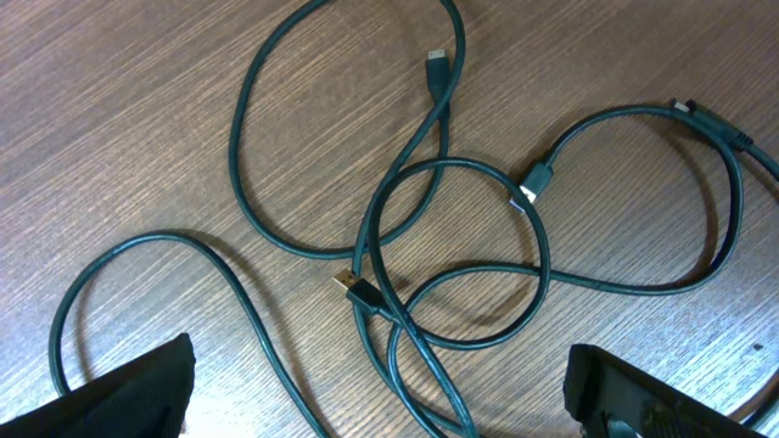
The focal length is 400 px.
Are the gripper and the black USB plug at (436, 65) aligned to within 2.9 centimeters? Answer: no
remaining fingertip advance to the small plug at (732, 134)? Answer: 17.3 centimeters
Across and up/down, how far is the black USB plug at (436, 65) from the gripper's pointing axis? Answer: 3.1 centimeters right and 5.6 centimeters up
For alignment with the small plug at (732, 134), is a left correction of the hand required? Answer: no
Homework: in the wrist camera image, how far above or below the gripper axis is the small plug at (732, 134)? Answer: 1.8 centimeters up
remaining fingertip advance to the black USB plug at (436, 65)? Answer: 19.9 centimeters
